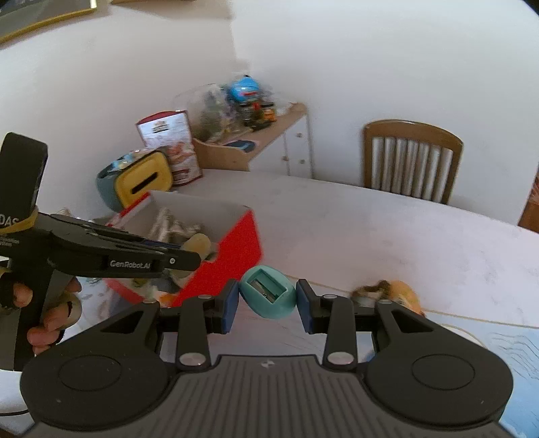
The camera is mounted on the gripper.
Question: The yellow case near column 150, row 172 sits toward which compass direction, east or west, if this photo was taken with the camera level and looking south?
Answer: East

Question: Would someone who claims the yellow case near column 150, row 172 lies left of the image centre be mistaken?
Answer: No

